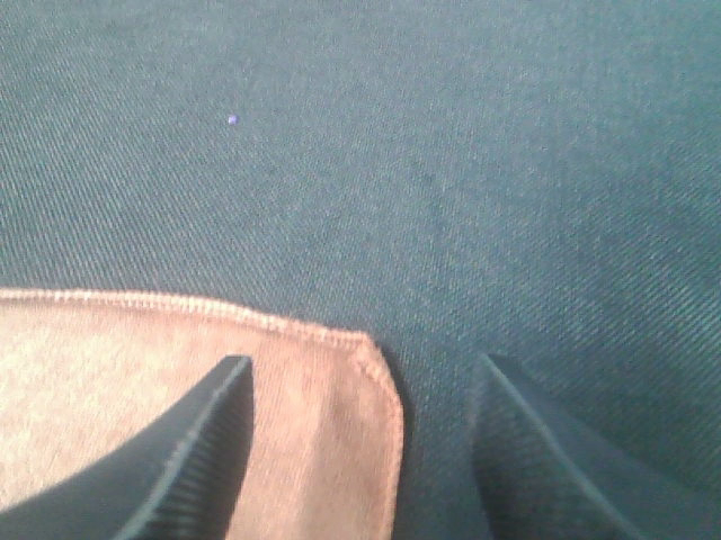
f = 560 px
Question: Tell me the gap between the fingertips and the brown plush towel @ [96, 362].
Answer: roughly 0.082 meters

